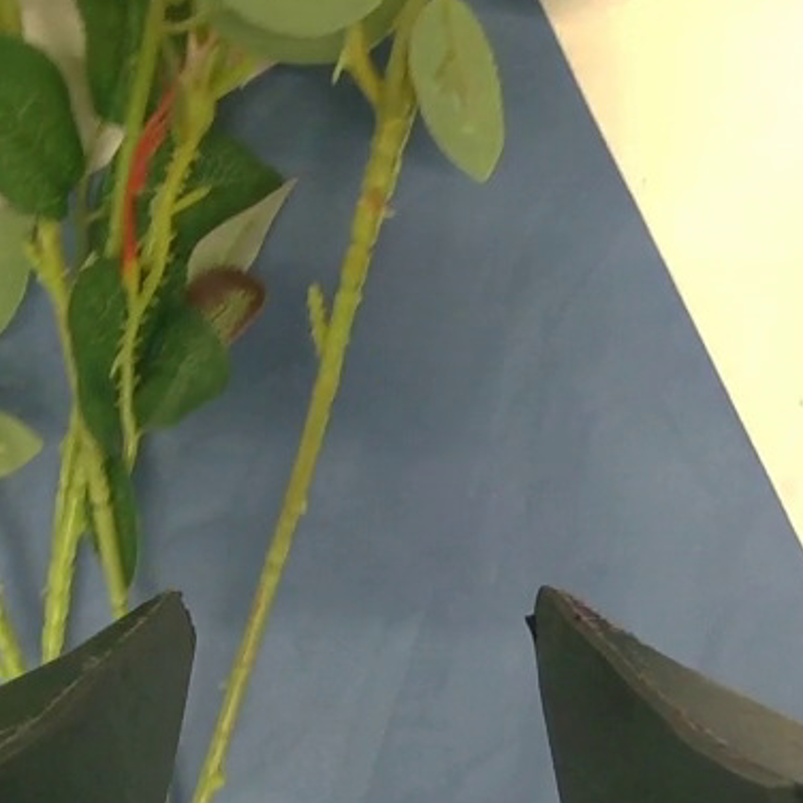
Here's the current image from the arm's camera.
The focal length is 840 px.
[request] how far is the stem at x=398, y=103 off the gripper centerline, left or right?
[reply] About 7 millimetres to the right, I think.
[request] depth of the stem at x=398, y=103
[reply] Roughly 163 millimetres from the viewpoint.
